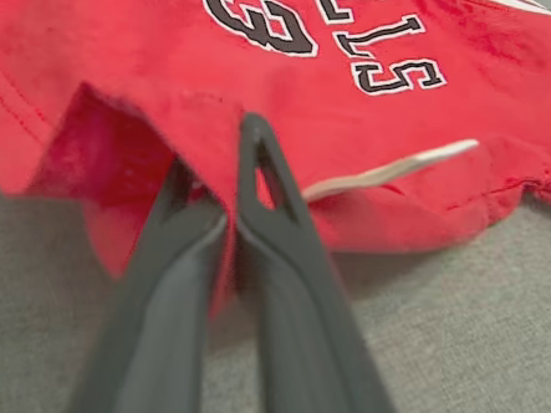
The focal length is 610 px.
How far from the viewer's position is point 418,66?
1.095 ft

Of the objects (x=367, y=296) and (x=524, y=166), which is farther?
(x=524, y=166)

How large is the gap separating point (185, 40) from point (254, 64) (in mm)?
36

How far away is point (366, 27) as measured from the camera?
1.112 feet

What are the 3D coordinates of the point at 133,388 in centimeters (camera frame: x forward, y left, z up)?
(6.1, 1.4, -1.7)

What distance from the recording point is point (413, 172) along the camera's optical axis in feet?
0.808

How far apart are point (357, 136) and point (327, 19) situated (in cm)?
9.5

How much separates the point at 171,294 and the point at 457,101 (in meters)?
0.281

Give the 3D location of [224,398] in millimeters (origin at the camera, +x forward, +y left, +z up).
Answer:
(171, 14, -51)

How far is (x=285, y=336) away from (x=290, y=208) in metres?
0.022

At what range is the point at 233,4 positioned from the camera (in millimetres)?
274

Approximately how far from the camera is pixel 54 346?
0.161 m

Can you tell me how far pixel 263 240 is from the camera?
7.7 cm

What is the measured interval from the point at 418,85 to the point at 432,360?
15.8 cm

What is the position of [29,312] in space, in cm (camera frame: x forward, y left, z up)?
(16.3, 6.6, -2.9)

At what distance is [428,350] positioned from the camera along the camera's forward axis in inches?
8.40

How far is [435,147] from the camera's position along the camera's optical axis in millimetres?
281

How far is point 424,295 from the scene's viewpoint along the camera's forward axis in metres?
0.227

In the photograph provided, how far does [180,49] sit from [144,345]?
0.180 meters
